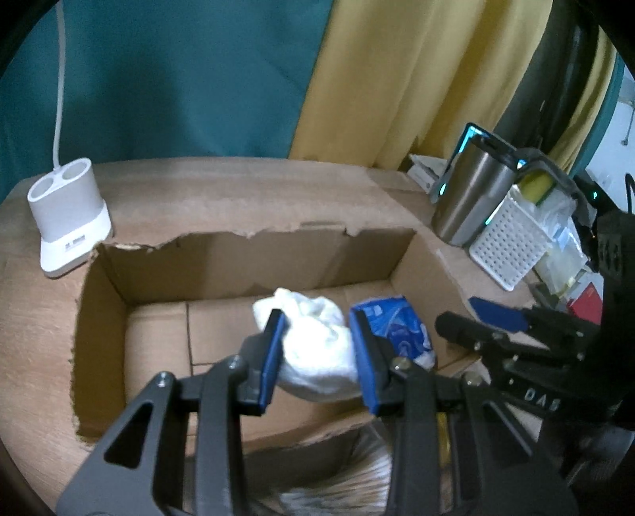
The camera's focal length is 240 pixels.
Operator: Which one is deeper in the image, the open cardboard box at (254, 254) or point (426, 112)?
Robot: Point (426, 112).
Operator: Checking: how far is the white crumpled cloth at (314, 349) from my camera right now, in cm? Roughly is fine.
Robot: Approx. 10 centimeters.
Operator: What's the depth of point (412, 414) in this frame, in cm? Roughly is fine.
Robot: Approx. 5 centimeters.
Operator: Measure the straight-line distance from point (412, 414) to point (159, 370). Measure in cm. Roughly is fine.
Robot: Approx. 16 centimeters.
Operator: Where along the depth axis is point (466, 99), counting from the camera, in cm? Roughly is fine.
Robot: Approx. 35 centimeters.
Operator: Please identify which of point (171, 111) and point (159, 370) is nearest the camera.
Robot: Point (159, 370).
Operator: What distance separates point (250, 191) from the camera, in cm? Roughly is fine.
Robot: Approx. 30 centimeters.
